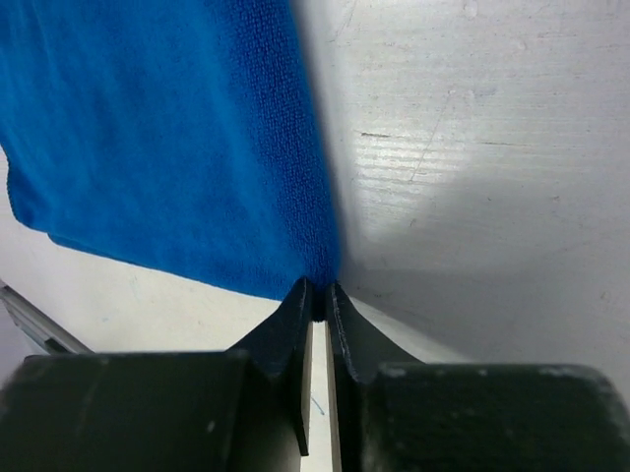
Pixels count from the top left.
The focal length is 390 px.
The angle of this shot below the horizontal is 44 deg.
